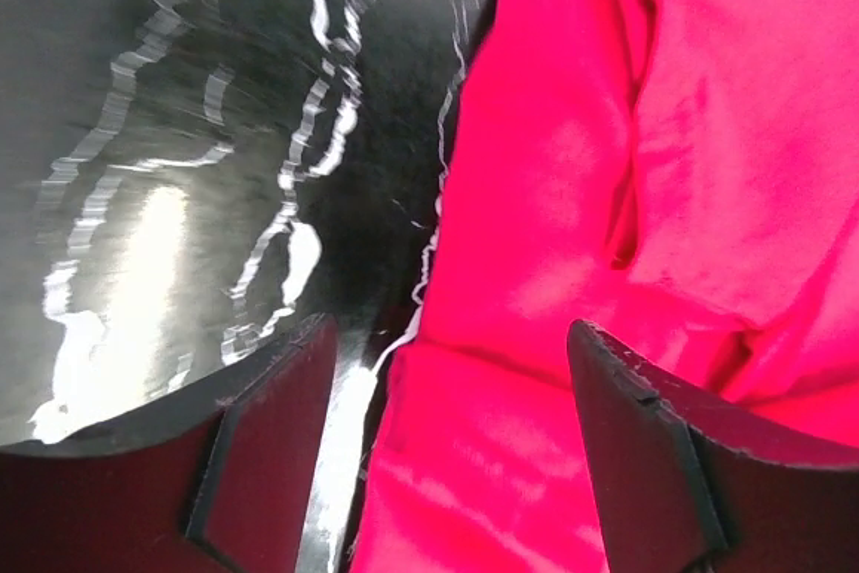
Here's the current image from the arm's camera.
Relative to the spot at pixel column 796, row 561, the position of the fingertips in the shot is higher.
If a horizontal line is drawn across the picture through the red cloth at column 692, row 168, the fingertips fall below it.
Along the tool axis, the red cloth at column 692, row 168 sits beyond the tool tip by 66 mm.
